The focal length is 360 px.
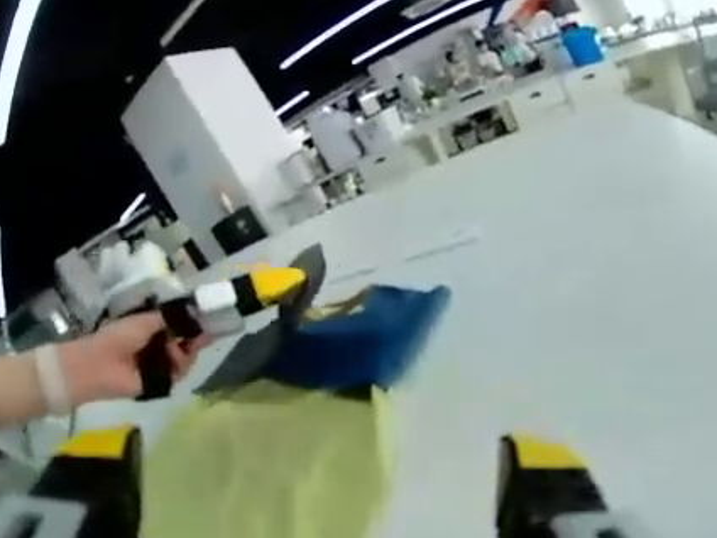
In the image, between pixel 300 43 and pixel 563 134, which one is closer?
pixel 563 134

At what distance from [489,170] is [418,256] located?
348 millimetres

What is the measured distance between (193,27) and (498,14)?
219.23 inches

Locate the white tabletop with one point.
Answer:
[636,274]

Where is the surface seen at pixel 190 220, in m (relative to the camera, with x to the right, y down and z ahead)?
(-1.668, -0.488, 3.250)

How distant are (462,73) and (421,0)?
156.5 centimetres

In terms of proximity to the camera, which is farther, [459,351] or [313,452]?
[459,351]

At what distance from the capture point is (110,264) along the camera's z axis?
0.273 metres

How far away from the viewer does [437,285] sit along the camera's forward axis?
0.427m

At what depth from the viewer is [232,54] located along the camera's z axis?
10.332 ft

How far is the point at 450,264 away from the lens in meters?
0.454

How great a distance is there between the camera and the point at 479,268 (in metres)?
0.406

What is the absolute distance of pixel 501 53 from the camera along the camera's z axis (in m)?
4.726

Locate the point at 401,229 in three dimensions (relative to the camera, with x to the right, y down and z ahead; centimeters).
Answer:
(8.3, -7.5, 67.4)

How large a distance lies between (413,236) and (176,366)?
1.457 ft

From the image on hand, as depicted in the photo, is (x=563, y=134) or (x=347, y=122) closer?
(x=563, y=134)

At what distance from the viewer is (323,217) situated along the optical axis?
1.222 m

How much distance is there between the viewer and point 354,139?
8.283ft
